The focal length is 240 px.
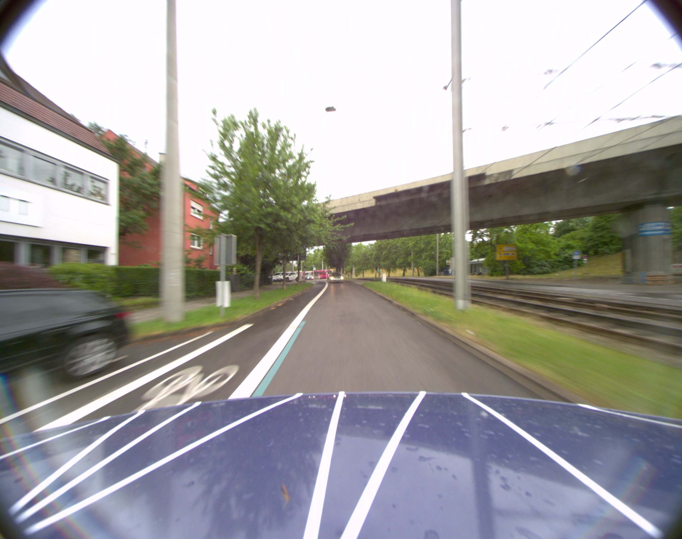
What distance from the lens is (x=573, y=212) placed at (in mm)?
20518

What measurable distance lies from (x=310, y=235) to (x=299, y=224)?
15.4 ft

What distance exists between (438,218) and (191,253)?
2340cm

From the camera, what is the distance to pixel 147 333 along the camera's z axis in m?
6.29

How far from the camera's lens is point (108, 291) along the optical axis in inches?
413

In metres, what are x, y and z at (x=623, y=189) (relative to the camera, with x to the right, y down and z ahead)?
(21.23, -6.25, 18.06)

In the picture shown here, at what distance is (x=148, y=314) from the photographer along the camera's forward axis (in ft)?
31.7

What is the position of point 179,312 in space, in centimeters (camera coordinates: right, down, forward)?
(-474, 115, 697)

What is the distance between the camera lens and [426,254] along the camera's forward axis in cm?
5902

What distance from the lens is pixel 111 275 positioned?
10.7m

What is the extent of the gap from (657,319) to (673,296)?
12.3 meters

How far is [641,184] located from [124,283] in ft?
115

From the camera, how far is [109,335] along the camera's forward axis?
402 cm

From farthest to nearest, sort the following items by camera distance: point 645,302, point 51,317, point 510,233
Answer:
1. point 510,233
2. point 645,302
3. point 51,317

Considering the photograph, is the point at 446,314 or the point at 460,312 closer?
the point at 460,312

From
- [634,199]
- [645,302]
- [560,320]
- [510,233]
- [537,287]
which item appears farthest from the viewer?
[510,233]

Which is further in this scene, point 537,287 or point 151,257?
point 537,287

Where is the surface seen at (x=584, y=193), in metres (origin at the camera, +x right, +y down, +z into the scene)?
(19.49, -6.31, 19.26)

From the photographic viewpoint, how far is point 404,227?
92.8ft

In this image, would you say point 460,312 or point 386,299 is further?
point 386,299

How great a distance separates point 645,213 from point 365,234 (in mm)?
24194

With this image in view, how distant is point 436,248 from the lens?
58.3m

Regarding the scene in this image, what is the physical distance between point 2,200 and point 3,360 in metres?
12.1
